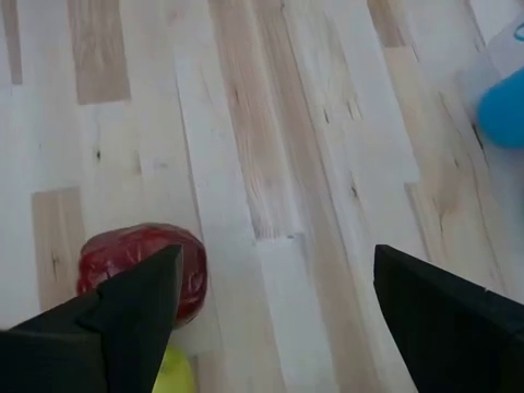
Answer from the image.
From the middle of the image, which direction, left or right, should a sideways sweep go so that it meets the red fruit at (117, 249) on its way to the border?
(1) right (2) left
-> (2)
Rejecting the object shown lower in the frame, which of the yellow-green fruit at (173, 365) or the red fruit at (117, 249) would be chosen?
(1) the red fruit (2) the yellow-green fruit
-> (1)
